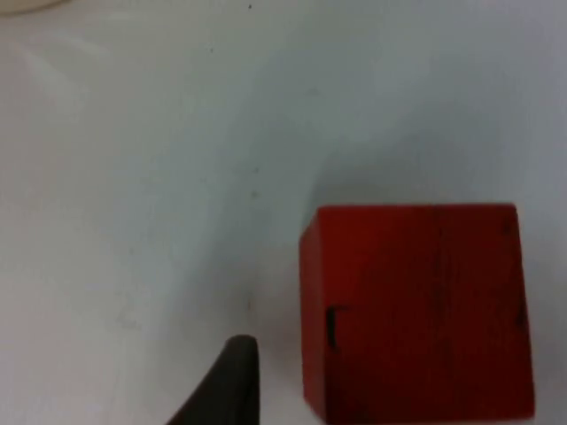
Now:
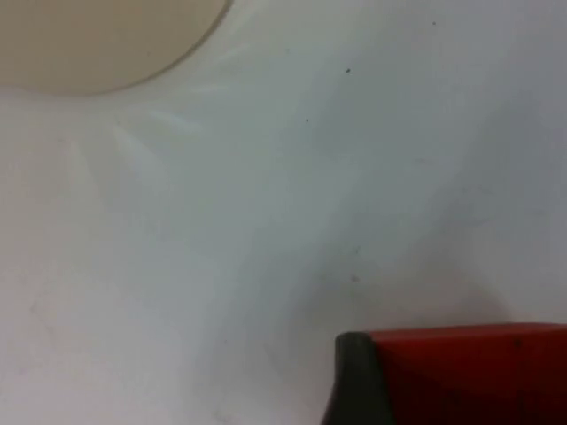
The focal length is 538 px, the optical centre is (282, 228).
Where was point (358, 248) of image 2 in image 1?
[254, 164]
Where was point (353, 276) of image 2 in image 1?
[249, 189]
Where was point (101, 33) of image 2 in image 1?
out of view
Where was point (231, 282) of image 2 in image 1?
[135, 194]
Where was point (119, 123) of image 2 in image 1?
[22, 43]
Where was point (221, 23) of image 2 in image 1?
out of view
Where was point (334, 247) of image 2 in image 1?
[232, 163]
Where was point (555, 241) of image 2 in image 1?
[424, 160]
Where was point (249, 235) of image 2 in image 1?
[152, 152]
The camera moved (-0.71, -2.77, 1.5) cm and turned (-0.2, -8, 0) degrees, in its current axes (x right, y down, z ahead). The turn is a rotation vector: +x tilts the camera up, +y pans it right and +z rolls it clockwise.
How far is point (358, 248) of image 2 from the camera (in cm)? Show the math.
Same point in image 1: (254, 164)
Lens distortion: small
With the camera's turn undone = (254, 164) rotated by (0.2, 8, 0) degrees = (329, 162)
Disparity in y = 162 - 248 = -86 px
Pixels from centre = 162 - 228 = -66 px
Depth = (focal length · move down - pixels from centre · move ahead) / disparity = (538 · (-2.77) - (-66) · 1.5) / (-86) = (-1490.26 - (-99)) / (-86) = -1391.26 / (-86) = 16.2 cm
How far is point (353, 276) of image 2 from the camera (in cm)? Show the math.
Same point in image 1: (249, 189)
Lens distortion: small
With the camera's turn undone = (249, 189) rotated by (0.2, 8, 0) degrees = (324, 187)
Disparity in y = 187 - 276 = -89 px
Pixels from centre = 187 - 228 = -41 px
Depth = (focal length · move down - pixels from centre · move ahead) / disparity = (538 · (-2.77) - (-41) · 1.5) / (-89) = (-1490.26 - (-61.5)) / (-89) = -1428.76 / (-89) = 16.1 cm
